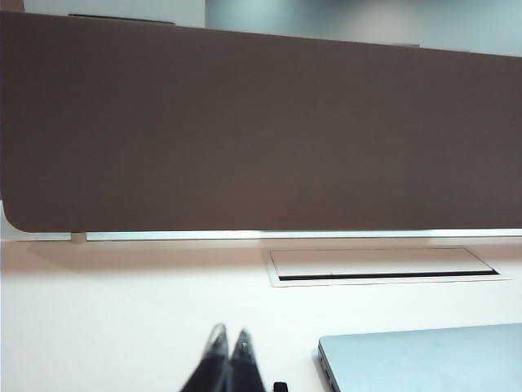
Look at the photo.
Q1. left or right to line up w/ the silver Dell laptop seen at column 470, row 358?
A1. right

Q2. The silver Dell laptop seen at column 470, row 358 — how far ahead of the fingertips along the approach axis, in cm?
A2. 20.2

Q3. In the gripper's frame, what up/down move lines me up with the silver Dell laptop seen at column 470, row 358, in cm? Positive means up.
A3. -26.6

